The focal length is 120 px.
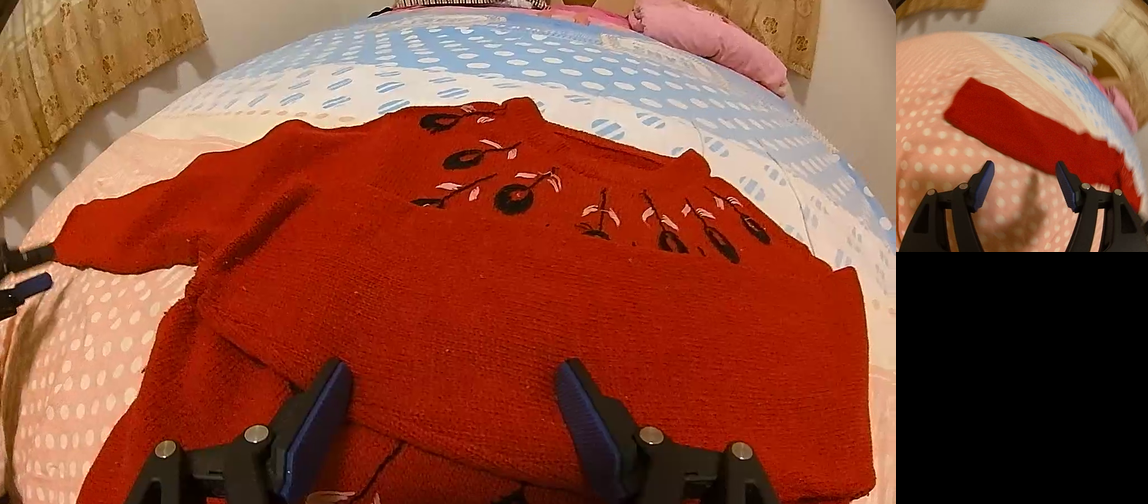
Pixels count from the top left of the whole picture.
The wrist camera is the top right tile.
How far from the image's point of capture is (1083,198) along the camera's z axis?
0.191ft

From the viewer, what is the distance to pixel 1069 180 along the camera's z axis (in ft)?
0.253

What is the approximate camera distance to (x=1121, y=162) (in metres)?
0.255

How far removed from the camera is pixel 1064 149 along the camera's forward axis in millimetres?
171

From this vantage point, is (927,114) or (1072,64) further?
(1072,64)

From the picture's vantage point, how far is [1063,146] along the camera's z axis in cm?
17.3

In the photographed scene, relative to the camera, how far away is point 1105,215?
48 mm

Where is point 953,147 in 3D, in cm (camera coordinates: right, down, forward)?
(-6.7, 2.0, 10.0)

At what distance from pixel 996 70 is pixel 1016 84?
51 mm

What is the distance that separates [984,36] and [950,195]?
50.5 centimetres

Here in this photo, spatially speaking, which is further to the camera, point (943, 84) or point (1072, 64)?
point (1072, 64)

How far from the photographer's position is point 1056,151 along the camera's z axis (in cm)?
15.9

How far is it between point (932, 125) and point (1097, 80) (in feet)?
5.716

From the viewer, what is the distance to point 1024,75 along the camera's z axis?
0.269 metres

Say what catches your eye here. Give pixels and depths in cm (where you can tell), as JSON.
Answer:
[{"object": "pink dotted bedspread", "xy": [920, 145]}, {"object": "red sleeve", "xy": [1007, 124], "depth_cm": 14.5}]

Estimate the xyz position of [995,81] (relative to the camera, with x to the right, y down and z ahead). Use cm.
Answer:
(-4.6, -7.9, 19.6)

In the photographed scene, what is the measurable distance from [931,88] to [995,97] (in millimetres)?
101

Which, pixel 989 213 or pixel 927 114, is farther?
pixel 927 114
